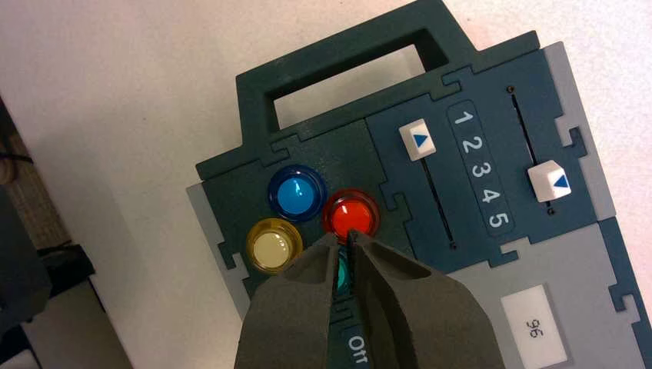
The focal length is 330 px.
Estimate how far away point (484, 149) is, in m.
0.18
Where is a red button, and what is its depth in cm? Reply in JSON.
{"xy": [349, 209], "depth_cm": 17.7}
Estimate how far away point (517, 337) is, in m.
0.19
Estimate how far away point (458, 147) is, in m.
0.18
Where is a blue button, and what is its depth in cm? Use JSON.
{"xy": [295, 195], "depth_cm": 17.8}
